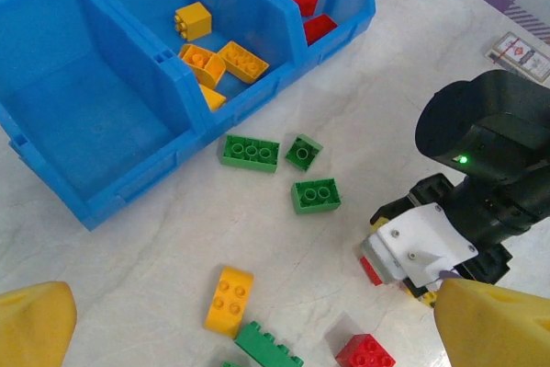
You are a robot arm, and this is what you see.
- Coming at the red lego at (363, 358) from the side opposite the gripper: is that from the right or left in the image?
= right
- If this picture were projected onto a translucent screen, which side would the red lego at (363, 358) be on for someone watching from behind it: left or right?
= left
